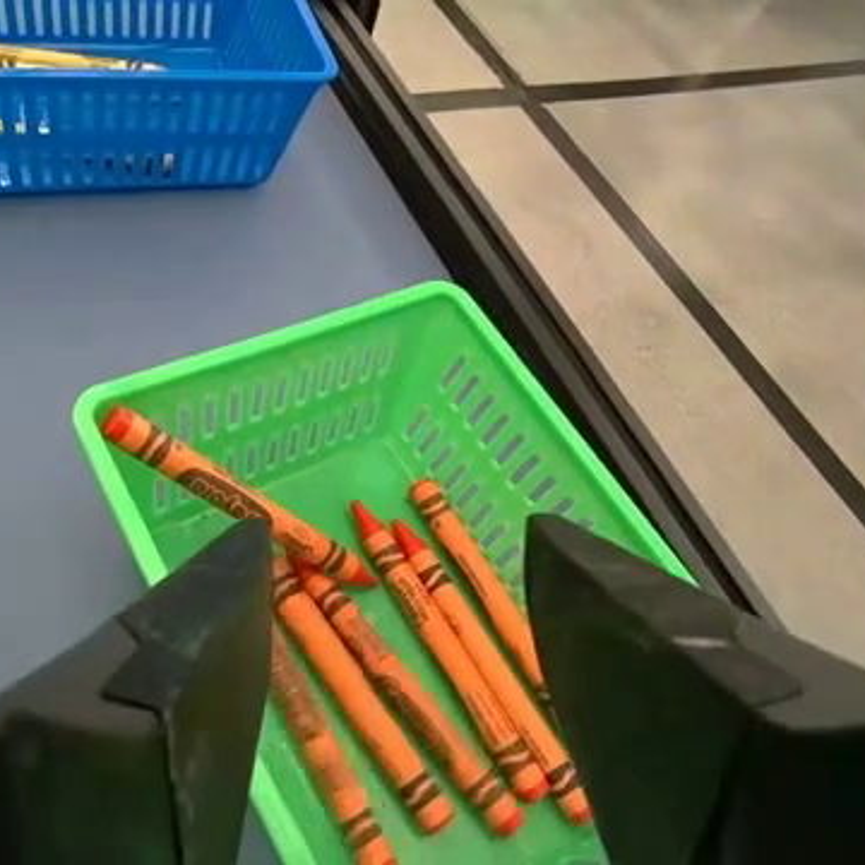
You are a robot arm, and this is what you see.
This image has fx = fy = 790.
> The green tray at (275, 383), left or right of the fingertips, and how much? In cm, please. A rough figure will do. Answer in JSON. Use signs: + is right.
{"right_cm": -2}
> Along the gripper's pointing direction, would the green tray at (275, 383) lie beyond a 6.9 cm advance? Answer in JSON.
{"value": true}
